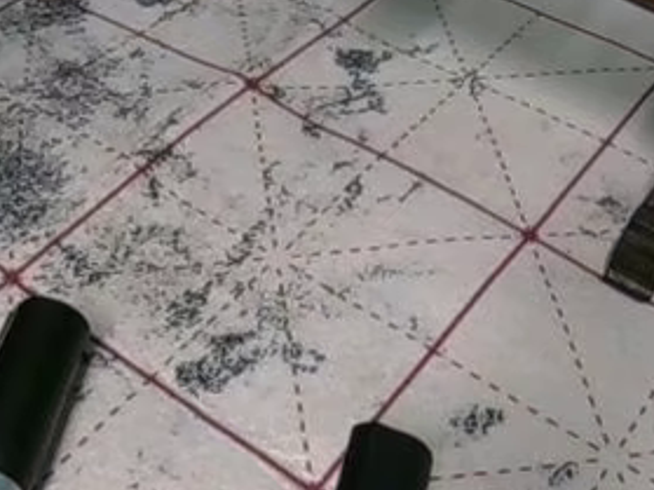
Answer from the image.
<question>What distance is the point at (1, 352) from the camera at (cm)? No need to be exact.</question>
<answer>21</answer>
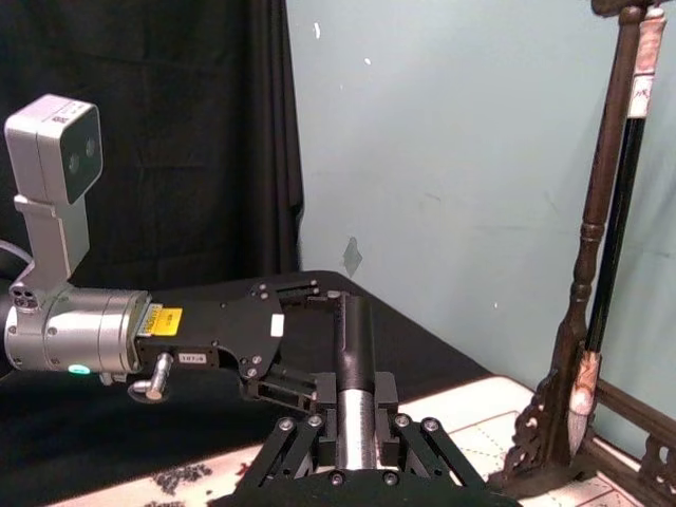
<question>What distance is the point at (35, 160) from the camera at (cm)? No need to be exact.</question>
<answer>19</answer>
